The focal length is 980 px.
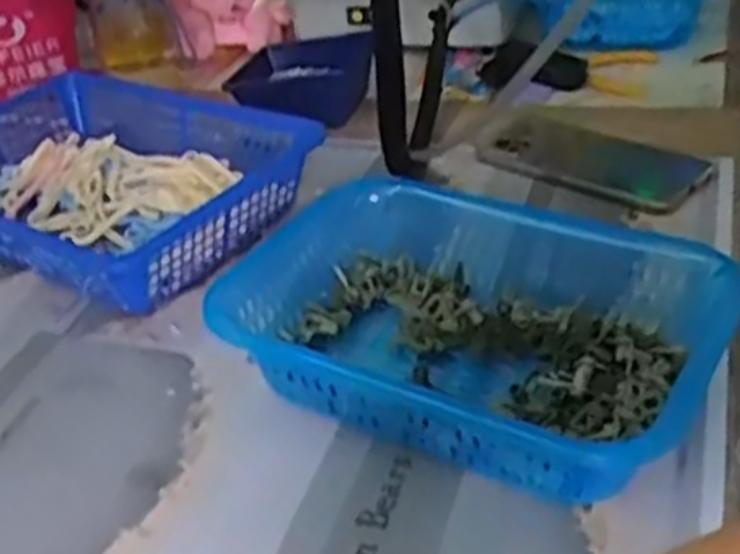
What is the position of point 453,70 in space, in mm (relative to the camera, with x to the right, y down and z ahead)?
(79, -196, 933)

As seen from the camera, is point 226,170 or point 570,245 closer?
point 570,245

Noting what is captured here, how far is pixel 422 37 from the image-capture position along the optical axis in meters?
0.936

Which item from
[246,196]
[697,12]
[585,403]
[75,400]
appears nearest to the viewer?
[585,403]

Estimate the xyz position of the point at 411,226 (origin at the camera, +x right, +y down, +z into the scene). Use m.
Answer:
(0.026, -0.031, 0.608)

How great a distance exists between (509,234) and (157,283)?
22.1cm

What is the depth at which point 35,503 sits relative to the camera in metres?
0.494

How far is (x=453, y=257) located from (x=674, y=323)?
13.5cm

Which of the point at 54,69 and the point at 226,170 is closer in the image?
the point at 226,170

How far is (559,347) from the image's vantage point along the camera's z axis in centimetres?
54.5

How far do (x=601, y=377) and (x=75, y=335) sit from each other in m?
0.320

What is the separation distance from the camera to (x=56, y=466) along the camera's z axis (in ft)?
1.688

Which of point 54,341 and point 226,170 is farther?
point 226,170

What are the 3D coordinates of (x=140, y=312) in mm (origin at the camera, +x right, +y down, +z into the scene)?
(-147, 23, 620)

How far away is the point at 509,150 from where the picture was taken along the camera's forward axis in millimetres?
755

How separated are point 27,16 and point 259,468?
0.566 m

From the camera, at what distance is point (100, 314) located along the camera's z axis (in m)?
0.624

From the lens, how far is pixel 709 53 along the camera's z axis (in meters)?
0.884

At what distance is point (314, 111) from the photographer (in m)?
0.810

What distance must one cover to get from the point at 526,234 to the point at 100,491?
0.281 m

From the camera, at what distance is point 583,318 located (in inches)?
21.54

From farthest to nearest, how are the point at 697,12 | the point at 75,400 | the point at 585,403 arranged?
the point at 697,12
the point at 75,400
the point at 585,403

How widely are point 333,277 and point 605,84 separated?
376mm
